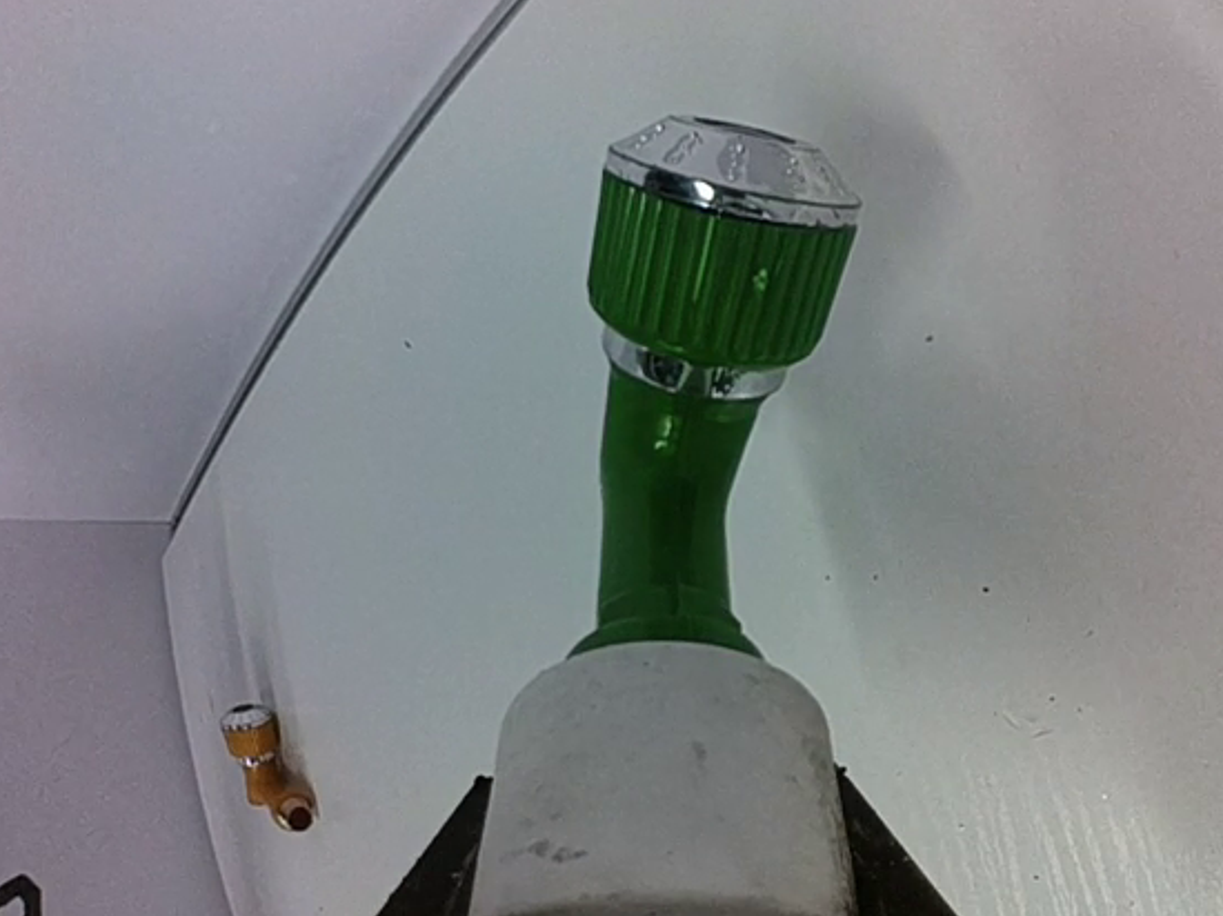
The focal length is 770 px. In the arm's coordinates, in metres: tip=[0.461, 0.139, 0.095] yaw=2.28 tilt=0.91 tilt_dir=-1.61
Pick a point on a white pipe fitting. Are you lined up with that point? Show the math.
White pipe fitting: pixel (663, 805)
Going straight down, the gripper lands at: (951, 678)
Gap right in the picture ≈ 0.017 m, ignoring height (the point only appears left of the landing spot because of the viewpoint)
Gap up in the picture ≈ 0.012 m, ignoring height (the point only appears below the landing spot because of the viewpoint)
Picture right, in the arm's axes = (cos(yaw), sin(yaw)) = (cos(2.28), sin(2.28)) = (-0.651, 0.759)
Picture up, in the arm's axes = (-sin(yaw), cos(yaw)) = (-0.759, -0.651)
Move = gap right · picture right + gap up · picture up = 0.017 · (-0.651, 0.759) + 0.012 · (-0.759, -0.651) = (-0.020, 0.005) m
Target = tip + move = (0.461, 0.139) + (-0.020, 0.005) = (0.441, 0.144) m
Distance to move = √((-0.020)² + 0.005²) = 0.021 m
Lined up (within 0.02 m)? 0.021 ≥ 0.02, so no
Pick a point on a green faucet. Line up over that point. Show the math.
Green faucet: pixel (685, 405)
Going straight down, the gripper lands at: (951, 678)
Gap right in the picture ≈ -0.008 m
Gap up in the picture ≈ 0.057 m
Picture right, in the arm's axes = (cos(yaw), sin(yaw)) = (cos(2.28), sin(2.28)) = (-0.651, 0.759)
Picture up, in the arm's axes = (-sin(yaw), cos(yaw)) = (-0.759, -0.651)
Move = gap right · picture right + gap up · picture up = -0.008 · (-0.651, 0.759) + 0.057 · (-0.759, -0.651) = (-0.038, -0.043) m
Target = tip + move = (0.461, 0.139) + (-0.038, -0.043) = (0.423, 0.096) m
Distance to move = √((-0.038)² + (-0.043)²) = 0.057 m
Already lined up (within 0.02 m)? 0.057 ≥ 0.02, so no
